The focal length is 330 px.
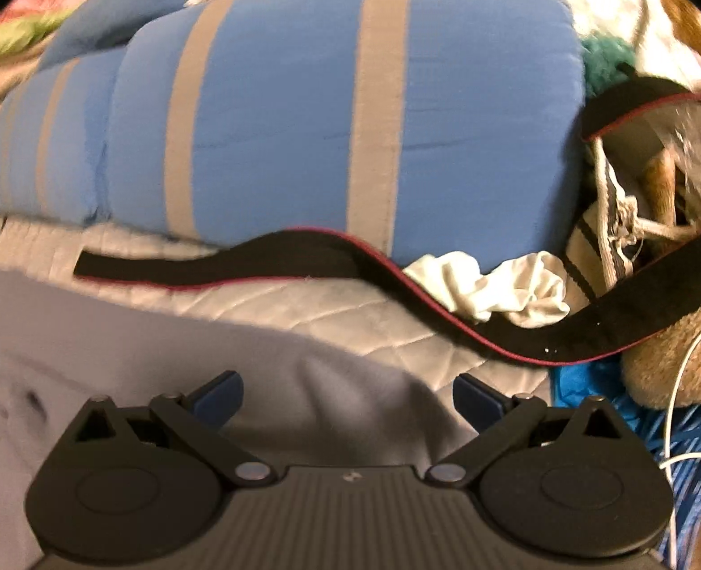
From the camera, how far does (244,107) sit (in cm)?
27.6

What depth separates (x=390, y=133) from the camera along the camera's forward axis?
25.3 cm

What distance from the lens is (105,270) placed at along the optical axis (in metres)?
0.318

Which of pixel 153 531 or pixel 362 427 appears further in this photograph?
pixel 362 427

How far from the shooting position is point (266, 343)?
22.4cm

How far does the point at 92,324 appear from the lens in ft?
0.864

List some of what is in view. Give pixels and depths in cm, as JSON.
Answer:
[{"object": "black strap", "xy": [306, 257], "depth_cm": 27.3}]

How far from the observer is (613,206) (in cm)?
18.3

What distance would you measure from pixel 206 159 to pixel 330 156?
13.8 cm

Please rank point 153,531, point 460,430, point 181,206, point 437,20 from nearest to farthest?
point 153,531 < point 460,430 < point 437,20 < point 181,206

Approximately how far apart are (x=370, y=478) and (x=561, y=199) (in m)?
0.275

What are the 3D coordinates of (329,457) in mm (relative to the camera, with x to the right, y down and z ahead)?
(-11, 94, 164)

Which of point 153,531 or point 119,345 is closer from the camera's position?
point 153,531

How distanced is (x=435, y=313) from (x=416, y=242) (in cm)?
6.6

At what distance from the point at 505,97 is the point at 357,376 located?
245 millimetres

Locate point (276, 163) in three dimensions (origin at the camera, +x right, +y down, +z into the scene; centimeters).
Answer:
(-6.8, -11.3, 28.6)

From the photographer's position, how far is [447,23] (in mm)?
212

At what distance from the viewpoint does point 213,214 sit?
32.5cm
